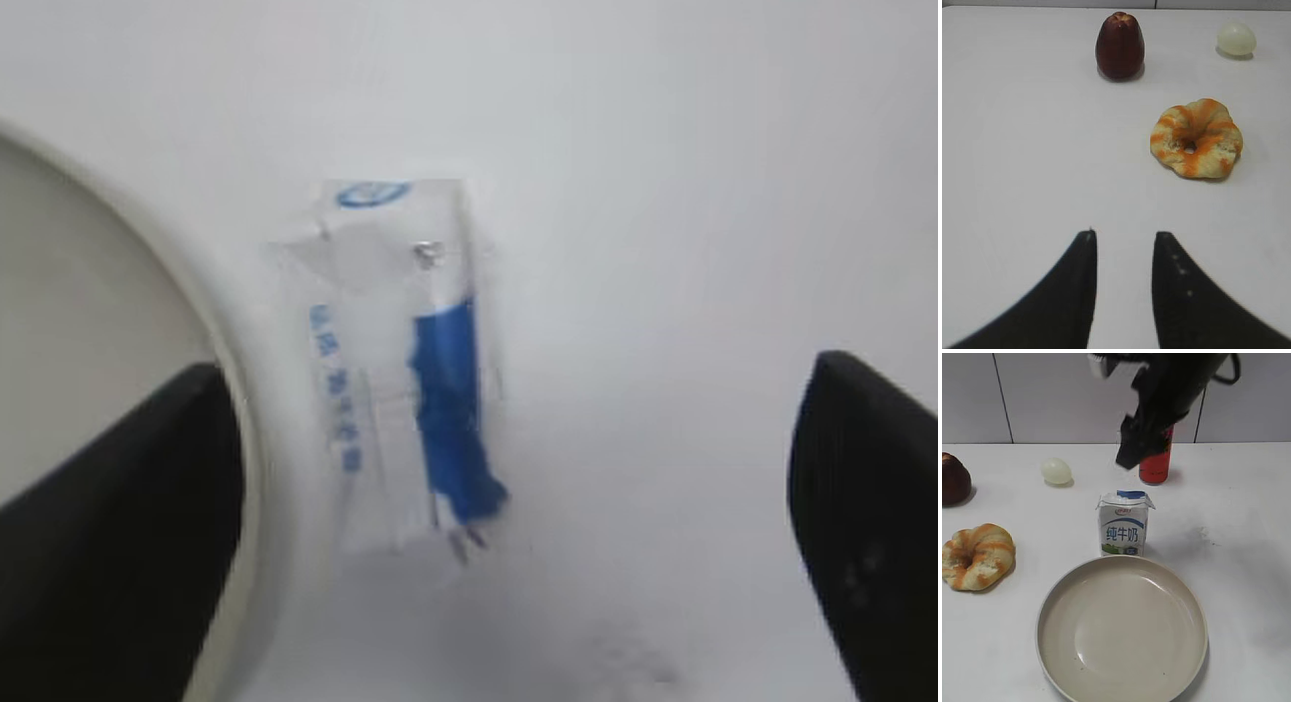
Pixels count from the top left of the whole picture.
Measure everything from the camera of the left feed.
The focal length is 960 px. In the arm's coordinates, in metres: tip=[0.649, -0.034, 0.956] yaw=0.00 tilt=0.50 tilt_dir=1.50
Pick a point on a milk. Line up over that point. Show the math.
Milk: pixel (399, 371)
Spot straight below the gripper: (492, 360)
Gap right in the image ≈ -0.028 m
Gap up in the image ≈ -0.003 m
Image right, in the arm's axes = (cos(yaw), sin(yaw)) = (cos(0.00), sin(0.00)) = (1.000, 0.000)
Image up, in the arm's axes = (-sin(yaw), cos(yaw)) = (0.000, 1.000)
Move = gap right * image right + gap up * image up = -0.028 * (1.000, 0.000) + (-0.003) * (0.000, 1.000) = (-0.028, -0.003) m
Target = tip + move = (0.649, -0.034) + (-0.028, -0.003) = (0.621, -0.037) m
Distance to move = sqrt((-0.028)^2 + (-0.003)^2) = 0.028 m
Already lined up (within 0.02 m)? 0.028 >= 0.02, so no
